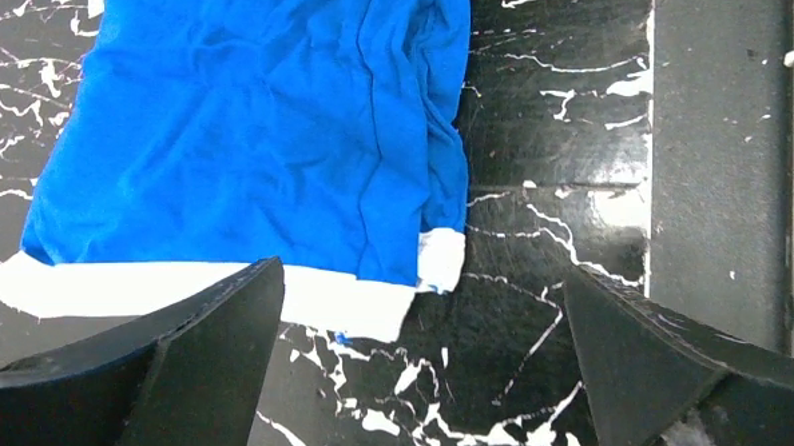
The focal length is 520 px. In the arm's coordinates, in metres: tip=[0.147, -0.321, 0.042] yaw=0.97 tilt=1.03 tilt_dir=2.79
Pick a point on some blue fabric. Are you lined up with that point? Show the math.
Blue fabric: at (265, 107)
Going straight down, the gripper lands at: (454, 278)
Offset right in the image ≈ -0.072 m
Offset up in the image ≈ 0.063 m
Image right, in the arm's axes = (cos(yaw), sin(yaw)) = (cos(0.97), sin(0.97)) = (0.565, 0.825)
Image up, in the arm's axes = (-sin(yaw), cos(yaw)) = (-0.825, 0.565)
Move = offset right × image right + offset up × image up = -0.072 × (0.565, 0.825) + 0.063 × (-0.825, 0.565) = (-0.093, -0.024) m
Target = tip + move = (0.147, -0.321) + (-0.093, -0.024) = (0.054, -0.345) m
Length of the move = √((-0.093)² + (-0.024)²) = 0.096 m
Lined up (within 0.02 m)? 0.096 ≥ 0.02, so no
